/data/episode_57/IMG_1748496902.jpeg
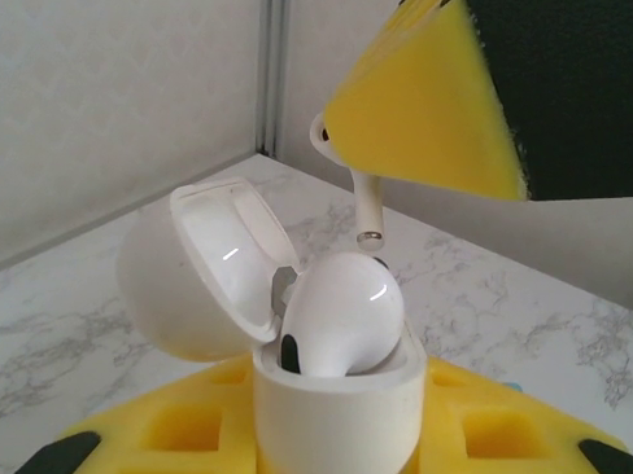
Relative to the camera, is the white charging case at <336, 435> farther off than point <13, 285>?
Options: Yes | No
No
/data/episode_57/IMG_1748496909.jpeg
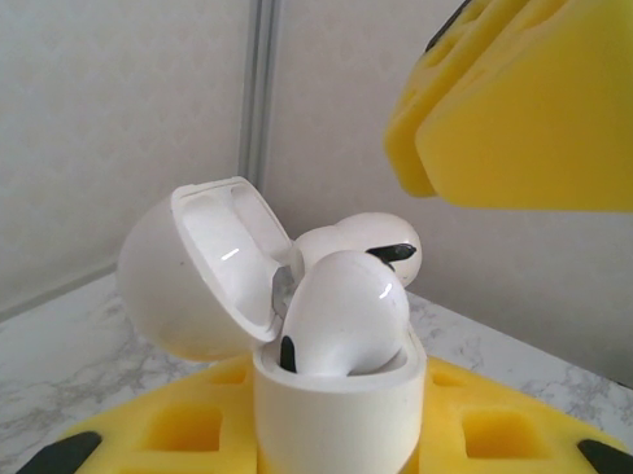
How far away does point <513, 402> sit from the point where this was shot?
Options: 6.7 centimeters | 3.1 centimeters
6.7 centimeters
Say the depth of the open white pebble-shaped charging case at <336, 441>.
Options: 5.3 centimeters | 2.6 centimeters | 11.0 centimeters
5.3 centimeters
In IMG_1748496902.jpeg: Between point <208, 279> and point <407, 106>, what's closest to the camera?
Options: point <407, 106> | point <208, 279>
point <208, 279>
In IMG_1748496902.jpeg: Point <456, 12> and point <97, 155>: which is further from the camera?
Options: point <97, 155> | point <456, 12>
point <97, 155>
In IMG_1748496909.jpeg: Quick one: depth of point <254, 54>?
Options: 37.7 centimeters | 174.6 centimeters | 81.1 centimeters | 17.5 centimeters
81.1 centimeters
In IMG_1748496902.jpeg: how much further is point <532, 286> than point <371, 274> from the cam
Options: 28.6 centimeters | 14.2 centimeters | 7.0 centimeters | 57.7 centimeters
57.7 centimeters
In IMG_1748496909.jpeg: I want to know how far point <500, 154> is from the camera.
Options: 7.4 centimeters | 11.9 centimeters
7.4 centimeters
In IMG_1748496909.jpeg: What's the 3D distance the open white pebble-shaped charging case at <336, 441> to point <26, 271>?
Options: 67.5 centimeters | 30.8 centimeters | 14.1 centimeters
67.5 centimeters
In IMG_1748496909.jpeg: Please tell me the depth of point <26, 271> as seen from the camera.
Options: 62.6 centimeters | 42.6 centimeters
62.6 centimeters
